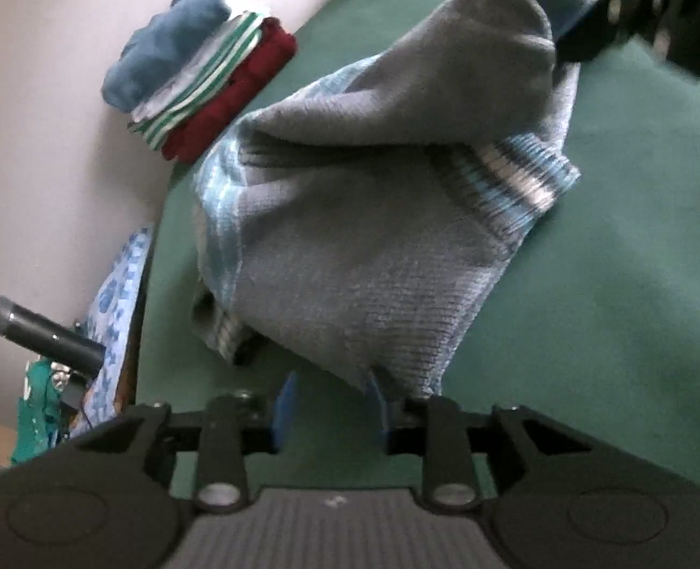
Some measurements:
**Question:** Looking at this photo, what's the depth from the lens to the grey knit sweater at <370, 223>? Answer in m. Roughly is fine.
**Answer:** 0.20 metres.

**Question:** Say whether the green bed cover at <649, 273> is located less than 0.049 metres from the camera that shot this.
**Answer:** no

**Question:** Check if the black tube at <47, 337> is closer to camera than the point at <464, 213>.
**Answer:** no

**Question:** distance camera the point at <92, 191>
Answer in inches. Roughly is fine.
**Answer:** Estimated at 28 inches.

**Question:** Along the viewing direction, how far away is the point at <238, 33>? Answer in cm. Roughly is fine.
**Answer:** Around 48 centimetres.

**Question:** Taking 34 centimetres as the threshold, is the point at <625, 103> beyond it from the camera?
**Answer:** no

